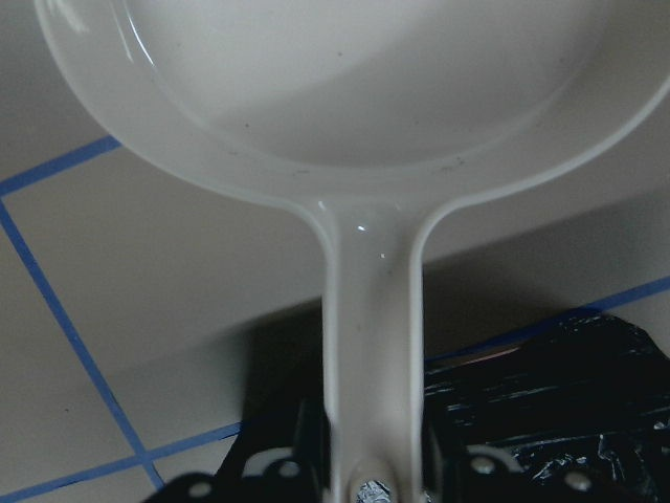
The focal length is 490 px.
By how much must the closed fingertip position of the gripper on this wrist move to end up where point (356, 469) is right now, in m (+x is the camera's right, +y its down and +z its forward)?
(-0.006, 0.006, -0.017)

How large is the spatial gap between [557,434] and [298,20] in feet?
0.85

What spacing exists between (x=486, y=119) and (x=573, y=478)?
0.14m

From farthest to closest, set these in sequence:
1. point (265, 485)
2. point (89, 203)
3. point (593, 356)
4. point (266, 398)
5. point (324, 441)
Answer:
point (266, 398) → point (89, 203) → point (593, 356) → point (324, 441) → point (265, 485)

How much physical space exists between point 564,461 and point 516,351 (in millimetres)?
84

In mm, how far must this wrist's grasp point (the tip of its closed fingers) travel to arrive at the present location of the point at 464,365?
208

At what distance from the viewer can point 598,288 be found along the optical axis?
346 millimetres

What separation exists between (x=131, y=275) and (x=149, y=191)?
66mm

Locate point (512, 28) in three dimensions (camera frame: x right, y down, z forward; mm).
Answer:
(70, -89, 193)

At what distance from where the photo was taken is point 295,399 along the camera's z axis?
0.38 m

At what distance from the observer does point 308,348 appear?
371 millimetres

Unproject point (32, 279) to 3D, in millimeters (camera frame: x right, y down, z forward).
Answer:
(-228, 20, 364)

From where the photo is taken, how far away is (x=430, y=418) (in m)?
0.14

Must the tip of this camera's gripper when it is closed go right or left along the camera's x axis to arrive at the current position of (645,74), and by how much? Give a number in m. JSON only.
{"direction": "right", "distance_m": 0.093}

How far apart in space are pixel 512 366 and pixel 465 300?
55mm

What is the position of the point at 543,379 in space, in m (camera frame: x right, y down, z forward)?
(0.132, 0.081, 0.309)

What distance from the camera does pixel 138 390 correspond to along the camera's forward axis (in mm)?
386

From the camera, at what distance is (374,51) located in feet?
0.65

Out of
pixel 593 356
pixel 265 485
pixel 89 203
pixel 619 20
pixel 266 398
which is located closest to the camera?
pixel 265 485

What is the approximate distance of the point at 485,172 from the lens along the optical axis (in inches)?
7.38

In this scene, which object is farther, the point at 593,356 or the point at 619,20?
the point at 593,356

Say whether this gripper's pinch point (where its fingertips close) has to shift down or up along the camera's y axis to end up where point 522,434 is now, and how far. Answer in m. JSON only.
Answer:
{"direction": "down", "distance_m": 0.049}

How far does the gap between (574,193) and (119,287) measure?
0.33m

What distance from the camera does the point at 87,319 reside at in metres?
0.37

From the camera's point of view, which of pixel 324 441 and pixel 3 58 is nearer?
pixel 324 441

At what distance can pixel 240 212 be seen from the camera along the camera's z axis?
34.3 centimetres

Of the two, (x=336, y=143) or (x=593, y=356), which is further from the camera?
(x=593, y=356)
